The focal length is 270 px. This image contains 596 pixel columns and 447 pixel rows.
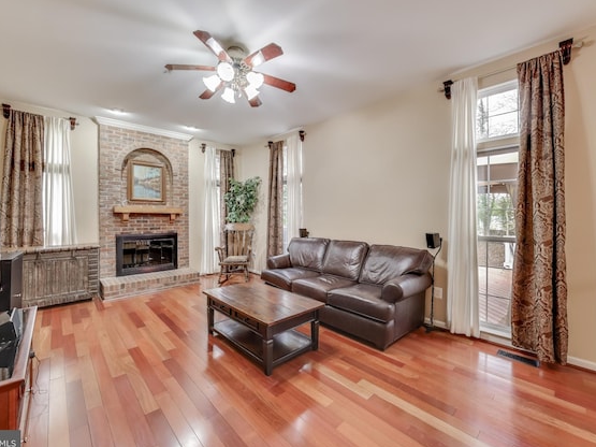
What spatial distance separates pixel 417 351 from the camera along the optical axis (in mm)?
2603

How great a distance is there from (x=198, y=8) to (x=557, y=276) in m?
3.62

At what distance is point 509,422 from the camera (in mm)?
1738

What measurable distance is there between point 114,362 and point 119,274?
2660 mm

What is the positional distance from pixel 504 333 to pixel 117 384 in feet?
11.6

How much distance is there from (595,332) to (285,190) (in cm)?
420

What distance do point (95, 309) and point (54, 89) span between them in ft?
9.31

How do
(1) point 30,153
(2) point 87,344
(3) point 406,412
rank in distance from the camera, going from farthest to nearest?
(1) point 30,153, (2) point 87,344, (3) point 406,412

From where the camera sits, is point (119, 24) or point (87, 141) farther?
point (87, 141)

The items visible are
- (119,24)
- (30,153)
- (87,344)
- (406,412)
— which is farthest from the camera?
(30,153)

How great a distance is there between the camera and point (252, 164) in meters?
5.87

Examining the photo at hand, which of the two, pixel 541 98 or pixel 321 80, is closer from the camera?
pixel 541 98

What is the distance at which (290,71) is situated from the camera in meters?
2.89

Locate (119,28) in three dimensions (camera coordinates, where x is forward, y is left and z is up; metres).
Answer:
(2.19, 1.48, 1.62)

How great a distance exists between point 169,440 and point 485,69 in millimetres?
4100

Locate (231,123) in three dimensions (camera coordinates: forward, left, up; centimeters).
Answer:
(449, 113, 169)

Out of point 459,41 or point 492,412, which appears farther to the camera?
point 459,41

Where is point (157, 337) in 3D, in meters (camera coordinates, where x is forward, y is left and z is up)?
(2.76, 1.48, -1.20)

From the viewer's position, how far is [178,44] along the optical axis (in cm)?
241

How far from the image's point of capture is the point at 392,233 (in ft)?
11.7

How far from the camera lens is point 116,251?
14.7 feet

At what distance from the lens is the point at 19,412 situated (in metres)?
1.41

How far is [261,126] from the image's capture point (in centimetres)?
468
